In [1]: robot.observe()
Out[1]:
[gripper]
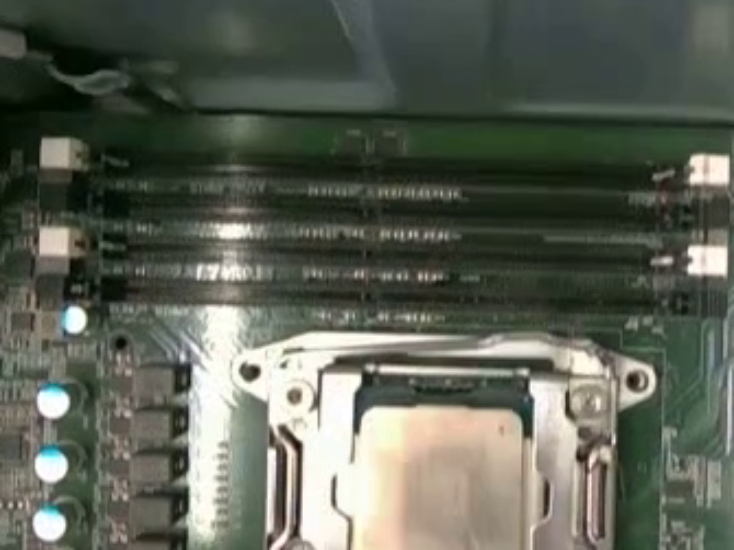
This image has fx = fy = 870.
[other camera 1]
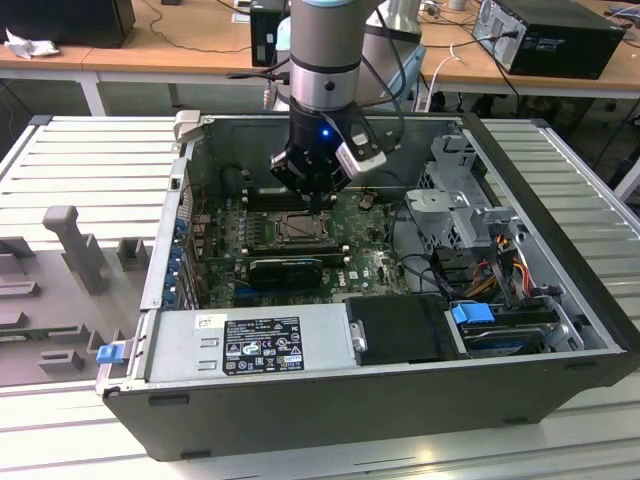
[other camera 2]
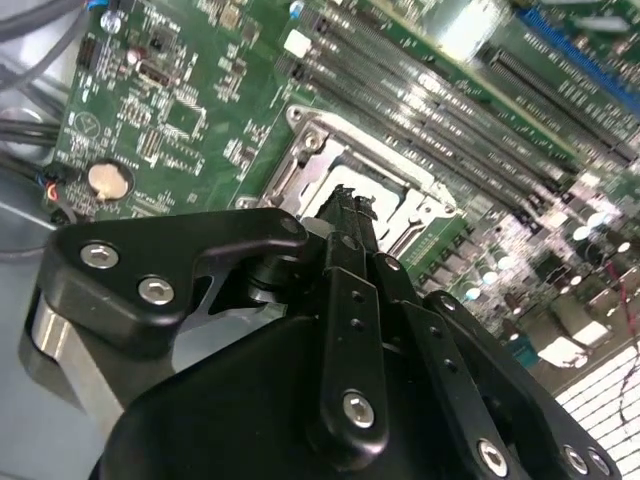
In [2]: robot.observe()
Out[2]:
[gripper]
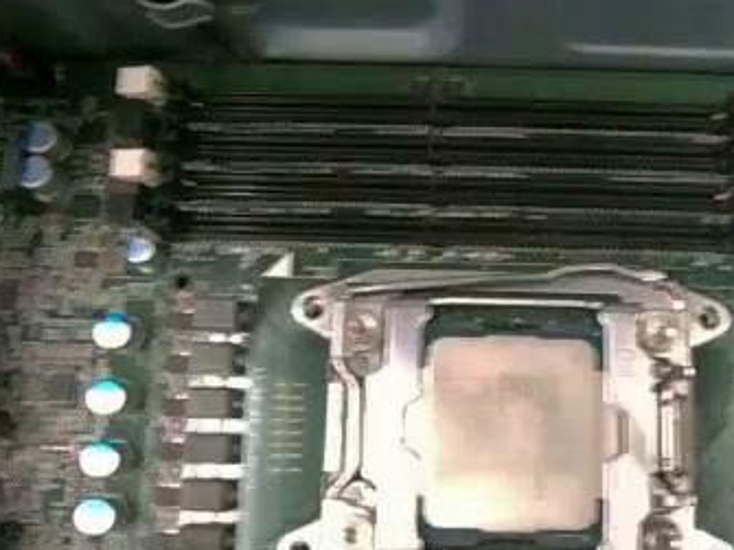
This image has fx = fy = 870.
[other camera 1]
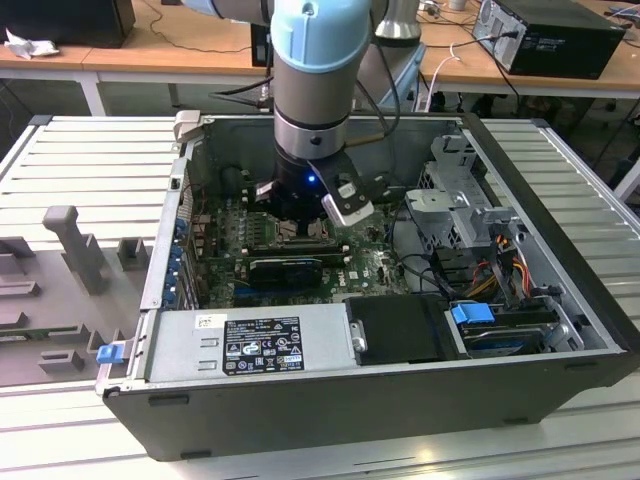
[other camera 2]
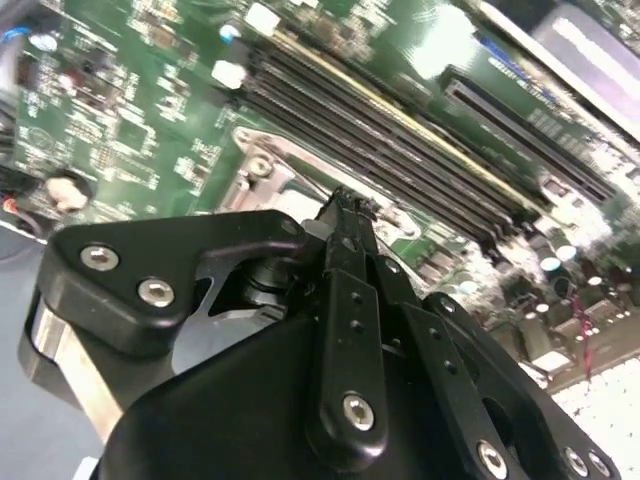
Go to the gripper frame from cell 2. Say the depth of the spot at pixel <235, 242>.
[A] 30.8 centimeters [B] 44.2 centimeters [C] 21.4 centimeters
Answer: [C] 21.4 centimeters
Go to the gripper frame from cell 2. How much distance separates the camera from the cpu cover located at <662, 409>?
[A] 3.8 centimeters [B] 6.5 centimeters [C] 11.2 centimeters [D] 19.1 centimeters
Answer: [D] 19.1 centimeters
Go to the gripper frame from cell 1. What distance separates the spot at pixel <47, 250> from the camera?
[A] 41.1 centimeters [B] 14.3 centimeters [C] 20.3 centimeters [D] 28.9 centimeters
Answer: [C] 20.3 centimeters
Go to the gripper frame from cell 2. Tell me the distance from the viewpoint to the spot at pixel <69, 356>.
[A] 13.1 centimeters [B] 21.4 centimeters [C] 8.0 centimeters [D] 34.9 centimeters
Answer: [B] 21.4 centimeters
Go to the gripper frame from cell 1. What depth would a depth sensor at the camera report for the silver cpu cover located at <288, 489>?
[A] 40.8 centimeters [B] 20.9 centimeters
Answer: [B] 20.9 centimeters
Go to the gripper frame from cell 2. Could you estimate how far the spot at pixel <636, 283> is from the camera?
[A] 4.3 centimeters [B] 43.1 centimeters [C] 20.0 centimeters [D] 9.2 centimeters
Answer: [C] 20.0 centimeters
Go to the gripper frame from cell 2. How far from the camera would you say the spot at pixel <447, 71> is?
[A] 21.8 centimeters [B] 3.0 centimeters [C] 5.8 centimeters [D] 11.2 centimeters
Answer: [A] 21.8 centimeters
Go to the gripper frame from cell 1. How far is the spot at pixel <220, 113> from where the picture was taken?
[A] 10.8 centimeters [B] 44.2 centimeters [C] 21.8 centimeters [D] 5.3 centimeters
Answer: [C] 21.8 centimeters
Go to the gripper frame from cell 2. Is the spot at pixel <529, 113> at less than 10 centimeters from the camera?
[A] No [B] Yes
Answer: [A] No
